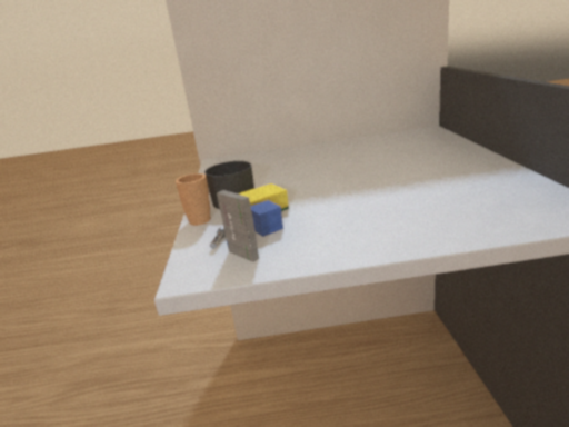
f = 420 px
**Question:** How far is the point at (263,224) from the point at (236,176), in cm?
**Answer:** 16

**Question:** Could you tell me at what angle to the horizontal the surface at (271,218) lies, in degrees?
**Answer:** 90

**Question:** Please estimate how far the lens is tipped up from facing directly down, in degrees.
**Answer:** 66

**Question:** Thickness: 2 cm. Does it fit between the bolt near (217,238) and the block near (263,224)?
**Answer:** Yes.

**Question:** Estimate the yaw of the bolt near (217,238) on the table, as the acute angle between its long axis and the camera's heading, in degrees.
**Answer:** 14

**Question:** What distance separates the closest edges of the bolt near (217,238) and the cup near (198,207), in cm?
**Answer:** 7

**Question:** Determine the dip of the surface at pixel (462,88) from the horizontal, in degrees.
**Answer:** 90

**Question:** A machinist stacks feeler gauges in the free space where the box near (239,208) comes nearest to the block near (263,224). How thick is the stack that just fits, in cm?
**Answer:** 6

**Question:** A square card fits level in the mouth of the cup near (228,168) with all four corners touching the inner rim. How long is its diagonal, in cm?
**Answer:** 9

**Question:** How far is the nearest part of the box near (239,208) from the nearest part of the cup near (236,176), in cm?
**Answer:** 17

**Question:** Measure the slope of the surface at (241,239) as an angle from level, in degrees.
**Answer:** 90

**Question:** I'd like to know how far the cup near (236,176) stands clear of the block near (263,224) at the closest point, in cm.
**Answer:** 10

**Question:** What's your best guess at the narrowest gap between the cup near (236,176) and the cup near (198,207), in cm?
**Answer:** 3

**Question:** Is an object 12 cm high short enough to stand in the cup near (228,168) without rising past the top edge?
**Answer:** No.

